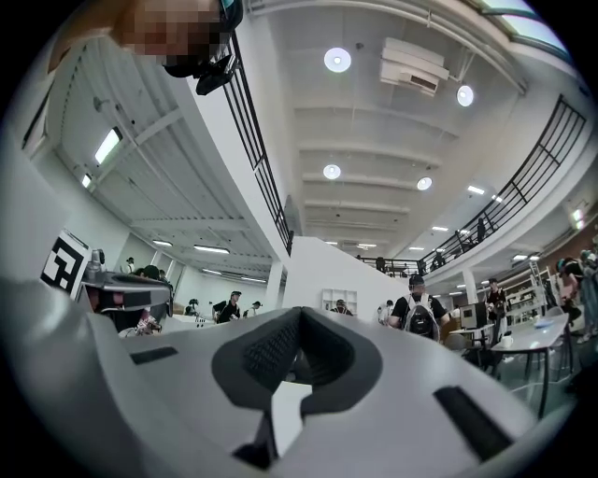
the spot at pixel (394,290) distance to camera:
4.22 m.
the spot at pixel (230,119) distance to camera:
1.19 m.
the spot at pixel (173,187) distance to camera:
2.02 m.
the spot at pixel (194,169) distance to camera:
1.69 m.
